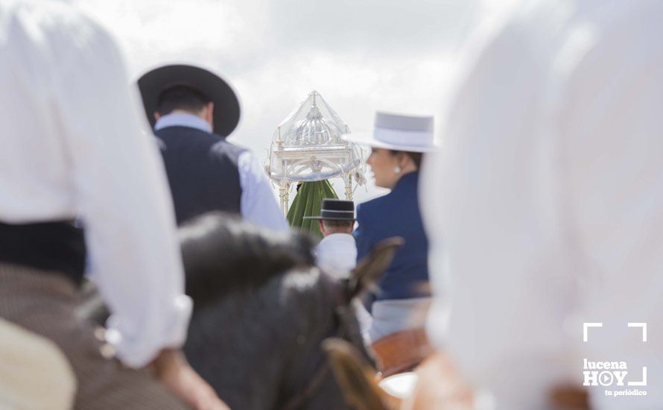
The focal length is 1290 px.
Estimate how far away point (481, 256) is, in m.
2.452
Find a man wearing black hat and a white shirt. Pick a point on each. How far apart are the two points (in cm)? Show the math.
Man wearing black hat: at (205, 147), depth ≈ 484.0 cm
White shirt: at (248, 178), depth ≈ 486.9 cm
Difference in the image plane ≈ 19.8 cm
Depth difference = 486.9 − 484.0 = 2.9 cm
Total distance = √(difference in the image plane² + depth difference²) = √(19.8² + 2.9²) = 20.0 cm
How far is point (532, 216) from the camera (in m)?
2.437
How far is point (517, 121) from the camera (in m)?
2.435
